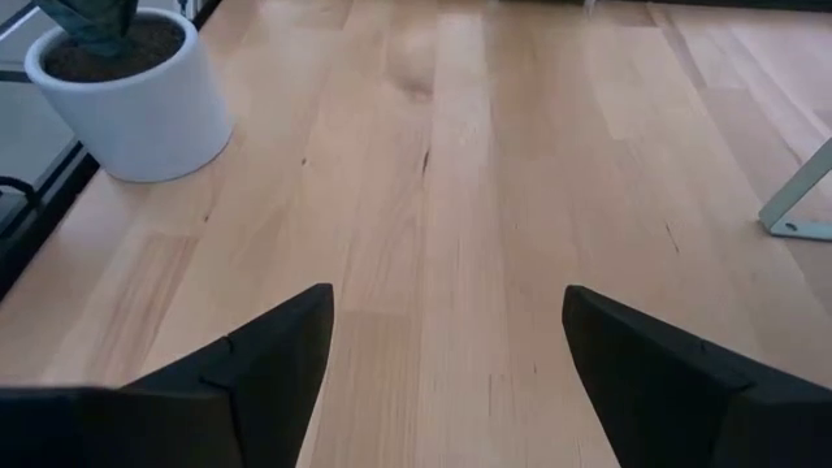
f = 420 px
(1) How far past the fingertips, in the pointing direction, is the white pot at (x=131, y=98)? Round it.
Solution: 6 inches
(2) I need to center on the white pot at (x=131, y=98). Shift left or right?
Solution: Left
